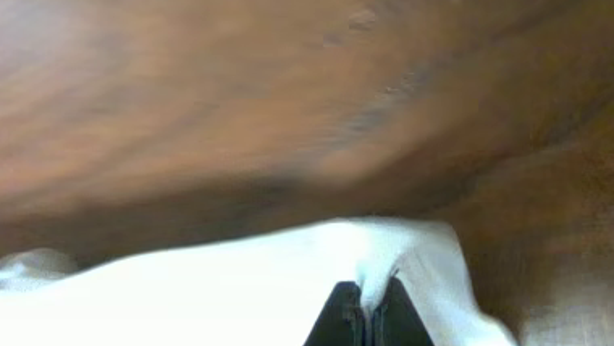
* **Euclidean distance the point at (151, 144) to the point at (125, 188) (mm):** 18
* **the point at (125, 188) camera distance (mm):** 172
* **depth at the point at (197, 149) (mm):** 157
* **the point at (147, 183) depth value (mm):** 168
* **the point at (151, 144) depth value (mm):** 165
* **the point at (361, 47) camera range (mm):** 128
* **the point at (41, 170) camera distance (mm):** 191
